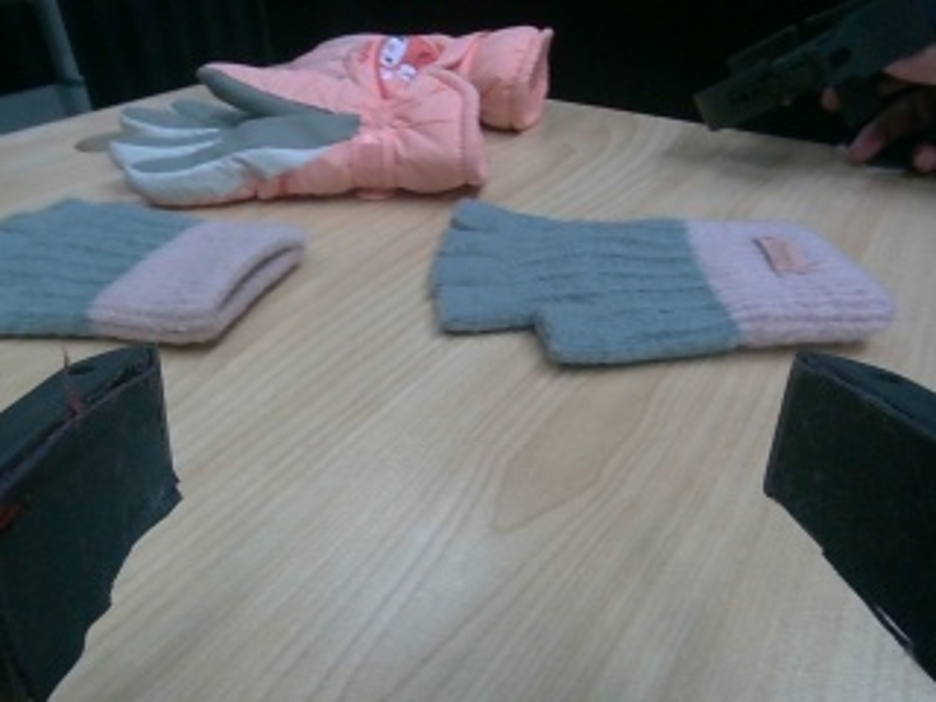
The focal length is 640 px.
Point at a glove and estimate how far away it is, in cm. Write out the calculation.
Position in the image: (656, 288)
Endpoints: (434, 277), (889, 307)
Size in the image = √((889 − 434)² + (307 − 277)²) = 456 px
Actual size ≈ 16.0 cm
Distance from the camera = focal length × actual size / size in the image = 640 × 16.0 / 456 = 22.5 cm
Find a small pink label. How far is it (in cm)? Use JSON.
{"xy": [785, 255], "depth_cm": 24.4}
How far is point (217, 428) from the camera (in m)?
0.195
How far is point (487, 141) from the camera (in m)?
0.411
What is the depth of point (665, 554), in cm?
15.4
